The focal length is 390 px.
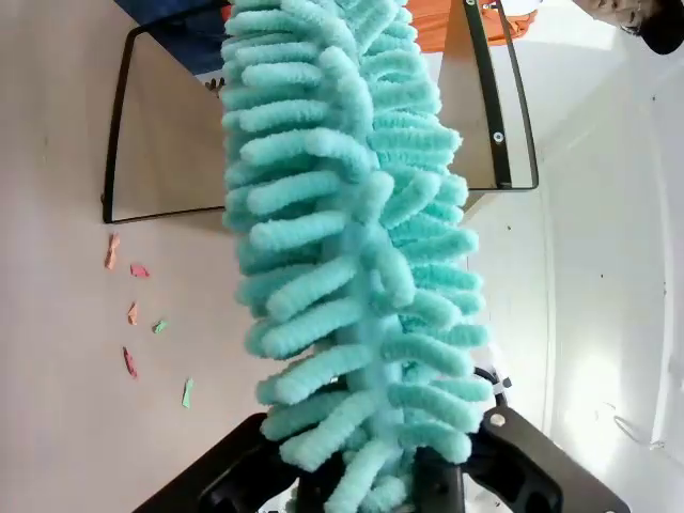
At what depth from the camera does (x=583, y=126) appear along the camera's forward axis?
3061 mm

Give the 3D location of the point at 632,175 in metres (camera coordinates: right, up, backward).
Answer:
(2.357, 0.703, -2.462)

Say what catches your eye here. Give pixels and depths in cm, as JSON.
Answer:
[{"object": "duster", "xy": [342, 246], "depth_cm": 10.7}]

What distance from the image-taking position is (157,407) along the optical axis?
1.192 feet

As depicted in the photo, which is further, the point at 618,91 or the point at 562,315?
the point at 562,315

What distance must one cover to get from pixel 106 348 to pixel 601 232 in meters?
3.767

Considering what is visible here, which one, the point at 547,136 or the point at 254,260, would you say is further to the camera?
the point at 547,136

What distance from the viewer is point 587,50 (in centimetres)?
230.9

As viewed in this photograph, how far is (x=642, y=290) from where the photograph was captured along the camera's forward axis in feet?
7.978

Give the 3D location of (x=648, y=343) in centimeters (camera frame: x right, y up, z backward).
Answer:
(242.8, -64.4, -233.3)

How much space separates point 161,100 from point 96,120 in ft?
0.398

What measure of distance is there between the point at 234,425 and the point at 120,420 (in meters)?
0.269

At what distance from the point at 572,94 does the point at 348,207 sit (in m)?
3.860

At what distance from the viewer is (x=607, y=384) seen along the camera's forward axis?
2.855 metres

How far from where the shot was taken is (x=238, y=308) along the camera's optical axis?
1.971 ft

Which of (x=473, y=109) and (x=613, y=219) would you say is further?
(x=613, y=219)

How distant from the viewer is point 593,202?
308.8cm

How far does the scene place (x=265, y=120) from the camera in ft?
0.352
